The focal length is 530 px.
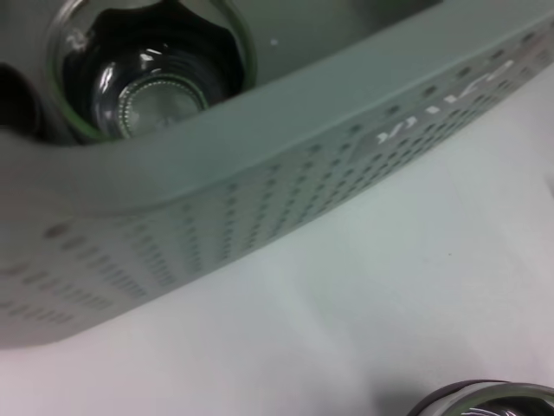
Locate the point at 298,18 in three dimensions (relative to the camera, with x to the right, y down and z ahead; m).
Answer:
(0.013, -0.096, 0.264)

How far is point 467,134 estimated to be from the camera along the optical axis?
0.854 feet

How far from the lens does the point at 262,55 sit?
257 millimetres

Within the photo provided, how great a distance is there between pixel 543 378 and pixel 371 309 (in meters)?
0.082

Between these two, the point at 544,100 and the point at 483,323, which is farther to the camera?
the point at 544,100

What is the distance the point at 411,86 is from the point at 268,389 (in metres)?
0.153

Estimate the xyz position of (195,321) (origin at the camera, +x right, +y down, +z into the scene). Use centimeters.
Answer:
(-3.2, 4.7, 22.4)

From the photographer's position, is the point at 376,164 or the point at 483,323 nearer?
the point at 376,164

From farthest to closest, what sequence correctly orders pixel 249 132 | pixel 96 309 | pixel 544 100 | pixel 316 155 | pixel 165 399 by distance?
1. pixel 544 100
2. pixel 165 399
3. pixel 96 309
4. pixel 316 155
5. pixel 249 132

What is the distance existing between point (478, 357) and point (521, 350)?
0.021 meters

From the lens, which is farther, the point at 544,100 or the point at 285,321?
the point at 544,100

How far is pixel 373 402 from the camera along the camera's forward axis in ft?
0.735

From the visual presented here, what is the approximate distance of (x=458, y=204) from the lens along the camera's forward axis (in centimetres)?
25.1

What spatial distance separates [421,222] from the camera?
0.247 m

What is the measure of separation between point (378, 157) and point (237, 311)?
9.6 cm

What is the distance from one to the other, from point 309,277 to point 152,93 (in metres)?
0.108

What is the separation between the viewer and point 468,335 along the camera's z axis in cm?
23.6

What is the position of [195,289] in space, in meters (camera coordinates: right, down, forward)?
(-0.033, 0.033, 0.227)

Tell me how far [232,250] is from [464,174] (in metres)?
0.131

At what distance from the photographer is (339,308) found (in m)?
0.232

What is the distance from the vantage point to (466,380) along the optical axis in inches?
9.06

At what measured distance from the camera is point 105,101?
228 mm

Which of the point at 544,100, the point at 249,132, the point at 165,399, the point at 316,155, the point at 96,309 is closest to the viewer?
the point at 249,132
